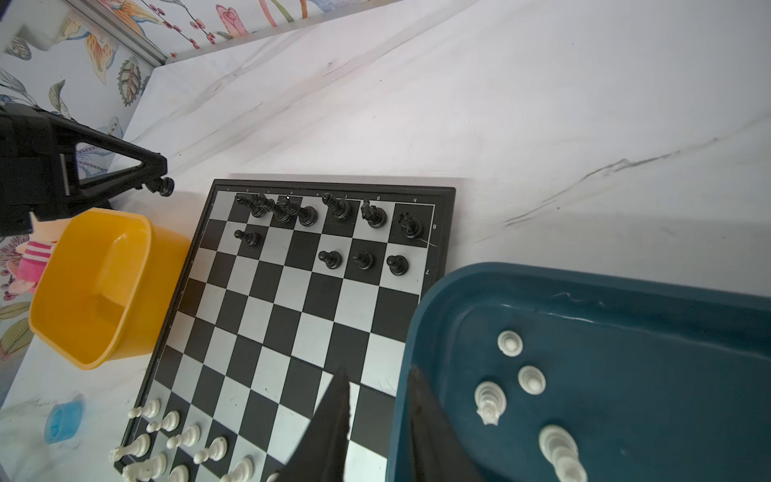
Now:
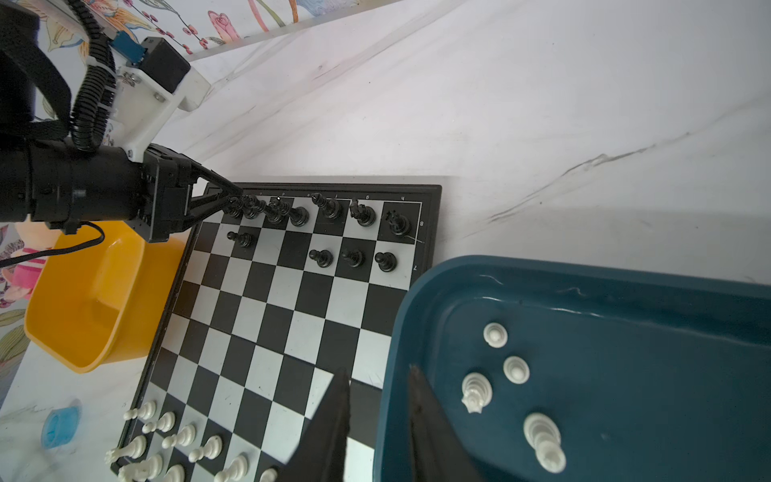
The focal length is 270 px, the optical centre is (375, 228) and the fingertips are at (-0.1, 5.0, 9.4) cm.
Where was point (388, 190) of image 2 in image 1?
[400, 192]
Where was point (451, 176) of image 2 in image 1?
[465, 178]
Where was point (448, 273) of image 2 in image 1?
[463, 280]
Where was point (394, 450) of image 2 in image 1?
[402, 457]
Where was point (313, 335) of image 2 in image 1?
[321, 337]
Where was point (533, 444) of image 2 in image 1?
[550, 459]
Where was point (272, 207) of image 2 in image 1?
[281, 207]
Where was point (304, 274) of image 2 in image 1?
[312, 275]
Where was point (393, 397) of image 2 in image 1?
[405, 405]
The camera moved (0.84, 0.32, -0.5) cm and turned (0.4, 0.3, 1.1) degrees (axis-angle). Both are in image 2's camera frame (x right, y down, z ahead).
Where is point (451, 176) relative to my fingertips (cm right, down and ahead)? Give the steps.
Same point in image 1: (465, 178)
Lens distortion: small
With the camera's turn undone = (465, 178) rotated by (-0.4, -0.3, -1.1) degrees = (462, 178)
Shift in x = 462 - 451 = 11 px
Pixels from centre = 462 - 375 = 87 px
Depth = (focal length · move right - pixels from centre · move ahead) / shift = (270 · 0.84 - 87 · (-0.5)) / 11 = (226.8 - (-43.5)) / 11 = 270.3 / 11 = 24.6 cm
Right of the camera ≈ 7.0 cm
Down from the camera ≈ -4.4 cm
From the fingertips = (right, down, depth) - fingertips = (7.0, -4.4, 24.6) - (-0.1, 5.0, 9.4) = (7.1, -9.4, 15.2) cm
Between the fingers? no
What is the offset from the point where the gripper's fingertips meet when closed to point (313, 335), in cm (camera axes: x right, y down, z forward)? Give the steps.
Same point in image 1: (321, 337)
Lens distortion: small
With the camera's turn undone = (321, 337) rotated by (-0.4, -0.3, -1.1) degrees = (322, 340)
Shift in x = 322 - 313 = 9 px, too small to triangulate
Depth by eye ≈ 24.0 cm
Right of the camera ≈ -5.5 cm
Down from the camera ≈ 8.9 cm
From the fingertips = (right, down, depth) - fingertips = (-5.5, 8.9, 24.0) - (-0.1, 5.0, 9.4) = (-5.4, 3.9, 14.6) cm
Between the fingers? no
